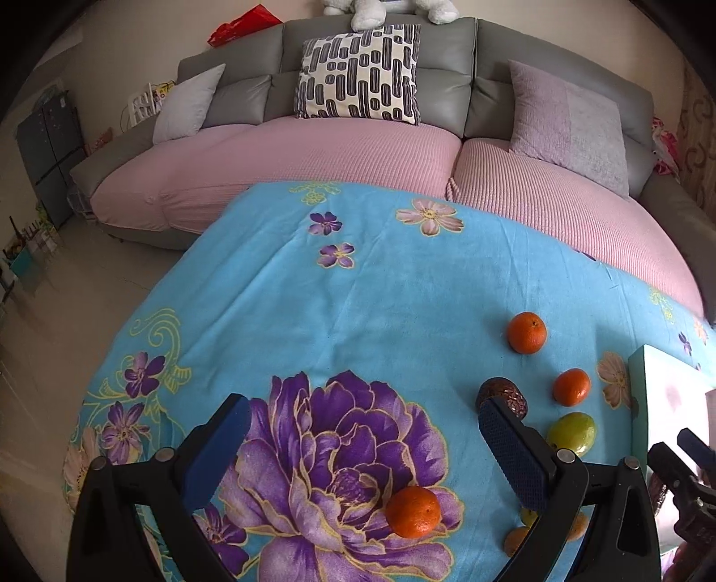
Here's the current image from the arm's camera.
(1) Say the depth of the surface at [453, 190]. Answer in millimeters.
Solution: 452 mm
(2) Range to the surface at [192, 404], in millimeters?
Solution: 185 mm
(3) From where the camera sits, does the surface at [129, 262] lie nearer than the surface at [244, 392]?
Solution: no
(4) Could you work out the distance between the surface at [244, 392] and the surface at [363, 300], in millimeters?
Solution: 133 mm
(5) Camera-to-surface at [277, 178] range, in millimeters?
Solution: 465 mm
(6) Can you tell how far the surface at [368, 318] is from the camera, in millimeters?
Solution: 243 mm
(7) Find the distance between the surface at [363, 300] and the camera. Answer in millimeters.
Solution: 255 mm
